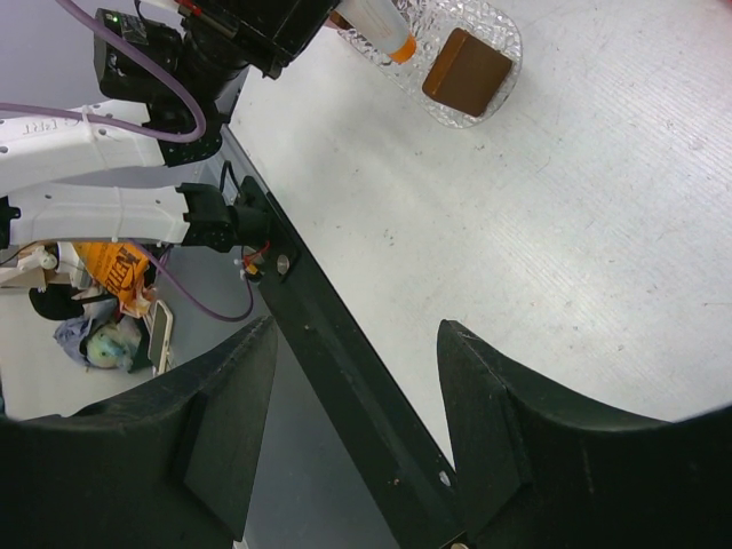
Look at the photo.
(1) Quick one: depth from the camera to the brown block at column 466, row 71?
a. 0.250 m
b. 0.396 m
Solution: b
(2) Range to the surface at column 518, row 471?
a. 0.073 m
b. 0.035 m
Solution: a
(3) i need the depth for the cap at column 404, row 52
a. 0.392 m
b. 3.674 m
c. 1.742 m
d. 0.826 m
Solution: a
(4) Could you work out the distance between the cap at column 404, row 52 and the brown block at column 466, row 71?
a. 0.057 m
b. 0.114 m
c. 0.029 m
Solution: a
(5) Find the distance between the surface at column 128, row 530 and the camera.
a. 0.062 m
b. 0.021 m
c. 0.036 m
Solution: a
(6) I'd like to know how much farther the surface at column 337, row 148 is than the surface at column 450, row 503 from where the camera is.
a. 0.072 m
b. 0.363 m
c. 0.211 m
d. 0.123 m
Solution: d
